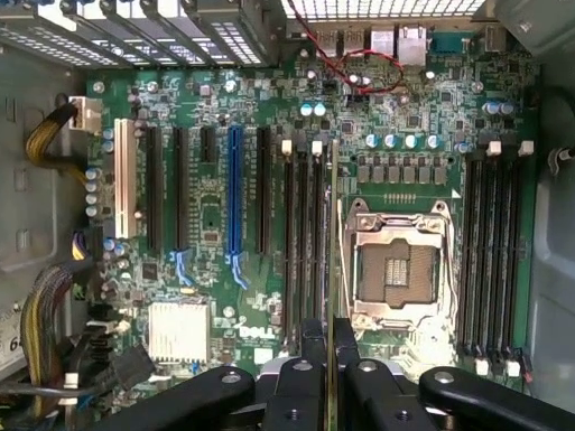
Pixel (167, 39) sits 9.9 inches from the camera.
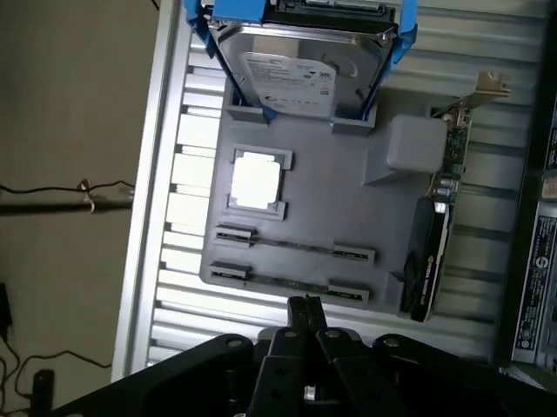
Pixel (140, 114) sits 50.1 inches from the camera.
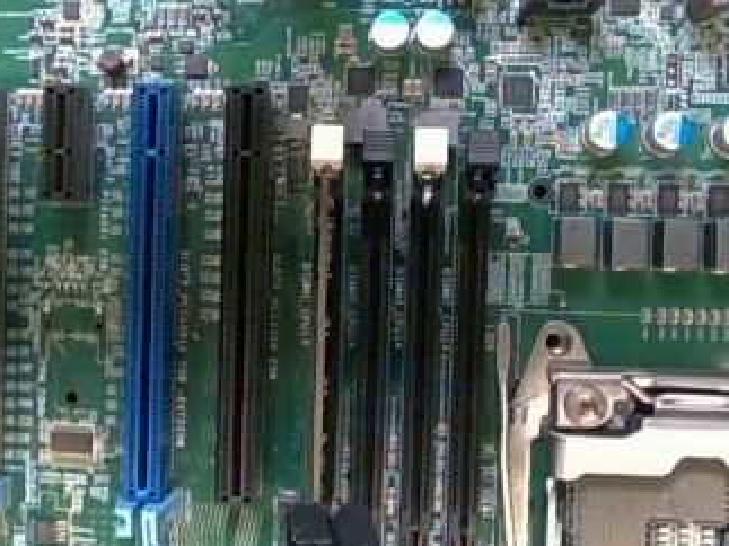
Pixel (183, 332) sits 7.7 inches from the camera.
